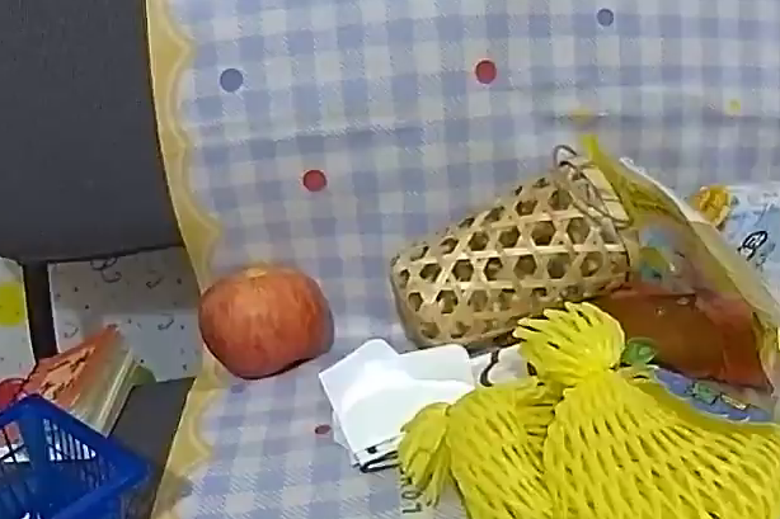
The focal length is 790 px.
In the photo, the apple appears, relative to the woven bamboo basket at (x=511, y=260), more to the left.
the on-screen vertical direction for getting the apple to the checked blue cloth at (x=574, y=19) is up
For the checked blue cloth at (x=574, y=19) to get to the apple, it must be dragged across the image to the left.
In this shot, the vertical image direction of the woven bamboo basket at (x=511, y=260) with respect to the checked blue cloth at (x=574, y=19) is down.
